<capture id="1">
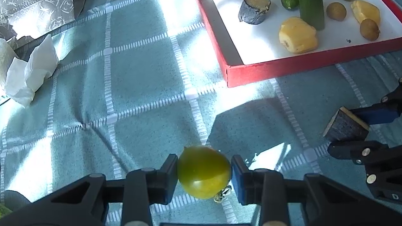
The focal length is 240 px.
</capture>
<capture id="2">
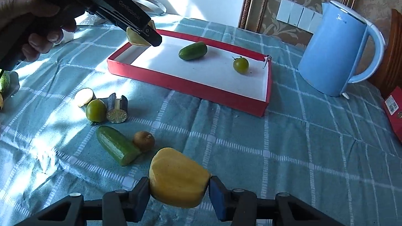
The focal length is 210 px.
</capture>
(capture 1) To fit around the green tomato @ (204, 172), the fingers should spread 3 centimetres.
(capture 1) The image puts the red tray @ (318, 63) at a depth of 24 centimetres.
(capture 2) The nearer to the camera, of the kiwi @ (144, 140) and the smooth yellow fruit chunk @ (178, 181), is the smooth yellow fruit chunk.
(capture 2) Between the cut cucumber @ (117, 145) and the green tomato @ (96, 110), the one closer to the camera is the cut cucumber.
